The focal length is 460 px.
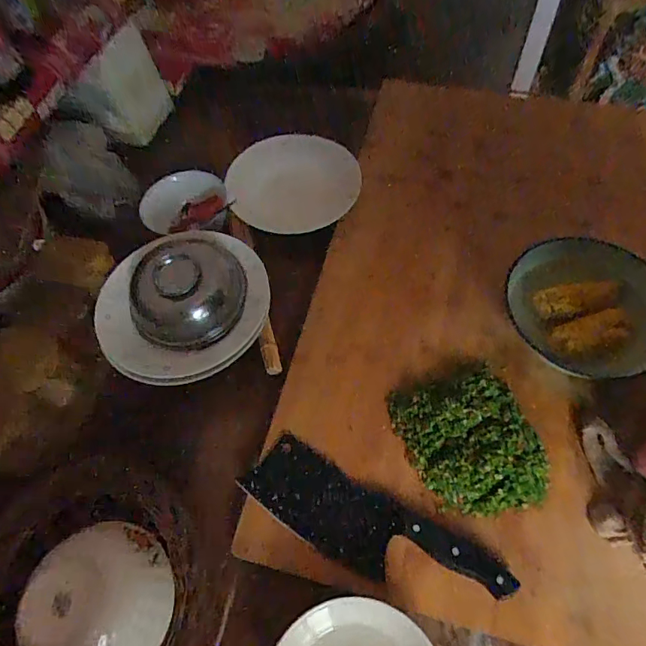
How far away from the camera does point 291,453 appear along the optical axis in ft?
1.638

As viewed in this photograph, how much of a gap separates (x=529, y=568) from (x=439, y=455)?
0.134 m

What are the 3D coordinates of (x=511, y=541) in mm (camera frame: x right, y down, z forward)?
(190, 220, 458)

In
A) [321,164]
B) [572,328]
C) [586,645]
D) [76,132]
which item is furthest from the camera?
[321,164]

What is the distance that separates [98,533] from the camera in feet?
1.400

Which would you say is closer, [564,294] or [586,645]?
[586,645]

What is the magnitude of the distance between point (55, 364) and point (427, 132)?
0.534m

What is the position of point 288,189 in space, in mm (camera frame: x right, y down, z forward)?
(-61, -237, 811)

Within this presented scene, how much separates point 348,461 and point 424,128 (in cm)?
41.2

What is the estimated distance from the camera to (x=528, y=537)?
46.1 centimetres

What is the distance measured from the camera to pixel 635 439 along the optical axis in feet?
1.537

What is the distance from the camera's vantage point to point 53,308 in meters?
0.547

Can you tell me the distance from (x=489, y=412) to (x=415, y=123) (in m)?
0.353

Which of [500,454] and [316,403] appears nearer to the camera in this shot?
[500,454]

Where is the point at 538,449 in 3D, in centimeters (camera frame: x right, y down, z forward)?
(22.6, 13.3, 47.9)

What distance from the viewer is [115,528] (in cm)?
43.9

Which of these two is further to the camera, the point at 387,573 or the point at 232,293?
the point at 232,293

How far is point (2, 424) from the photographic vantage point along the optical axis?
1.704 feet

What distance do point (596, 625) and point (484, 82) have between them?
573mm

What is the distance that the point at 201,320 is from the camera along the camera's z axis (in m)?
0.523

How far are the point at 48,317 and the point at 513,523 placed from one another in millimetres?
567

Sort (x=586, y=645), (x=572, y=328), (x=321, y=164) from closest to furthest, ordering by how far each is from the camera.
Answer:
1. (x=586, y=645)
2. (x=572, y=328)
3. (x=321, y=164)

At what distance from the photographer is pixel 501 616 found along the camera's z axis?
43.1cm
